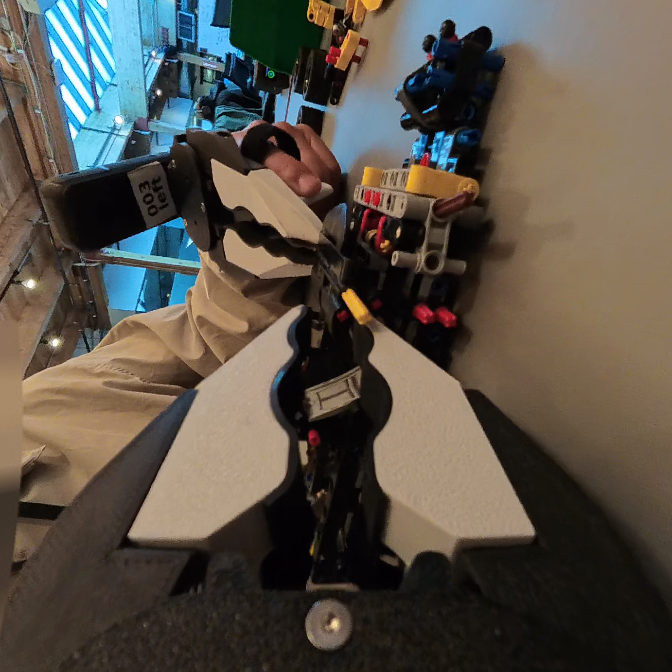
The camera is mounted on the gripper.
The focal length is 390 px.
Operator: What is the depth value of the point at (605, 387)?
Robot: 9 centimeters
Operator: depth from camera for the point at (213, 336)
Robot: 47 centimeters
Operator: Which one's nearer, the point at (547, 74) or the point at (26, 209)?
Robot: the point at (547, 74)
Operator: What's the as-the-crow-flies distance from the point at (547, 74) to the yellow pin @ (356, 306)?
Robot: 8 centimeters
